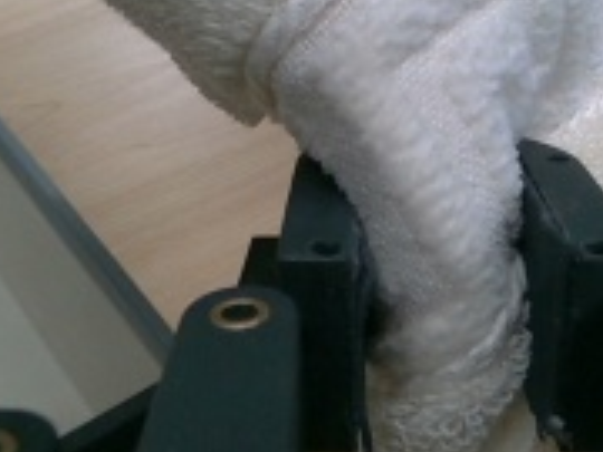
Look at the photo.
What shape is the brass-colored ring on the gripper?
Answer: It is round, with a hole in the middle.
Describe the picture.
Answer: A black robotic gripper holds a bunched white towel between its jaws, with a light wood-grain surface behind it.
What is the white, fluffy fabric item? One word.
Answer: Towel
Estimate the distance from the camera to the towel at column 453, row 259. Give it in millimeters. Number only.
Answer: 86
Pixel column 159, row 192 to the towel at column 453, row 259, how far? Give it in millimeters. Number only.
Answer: 279
